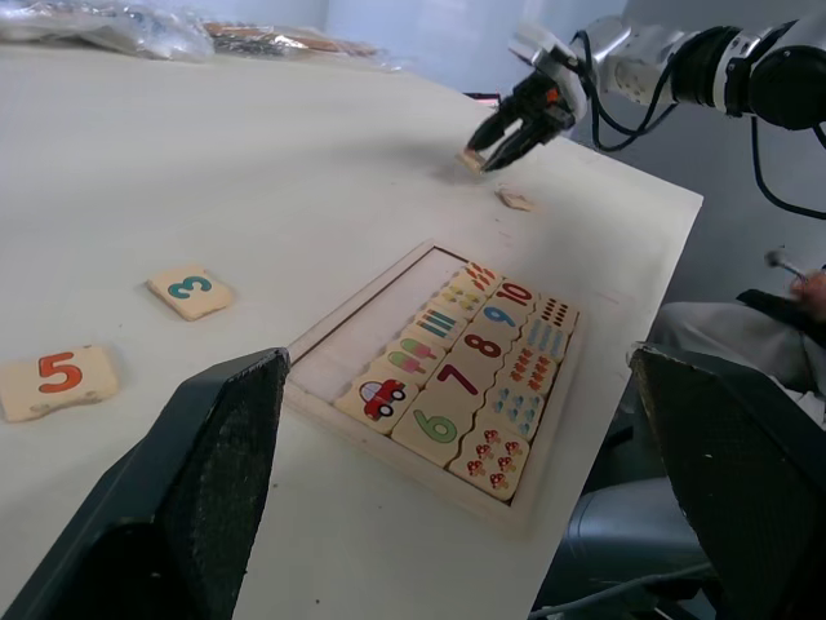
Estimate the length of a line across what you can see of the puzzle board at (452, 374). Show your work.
Physical size ≈ 12.8 cm
Edges: (332, 314), (556, 426)
Size in pixels = √((556 - 332)² + (426 - 314)²) = 250 px
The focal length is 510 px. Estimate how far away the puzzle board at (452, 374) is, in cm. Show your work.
Distance = focal length · physical size / size in pixels = 510 · 12.8 / 250 = 26.1 cm
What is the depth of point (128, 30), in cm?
56.0
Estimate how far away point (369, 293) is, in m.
0.30
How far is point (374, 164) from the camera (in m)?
0.48
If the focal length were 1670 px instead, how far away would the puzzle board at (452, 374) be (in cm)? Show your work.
Distance = focal length · physical size / size in pixels = 1670 · 12.8 / 250 = 85.5 cm
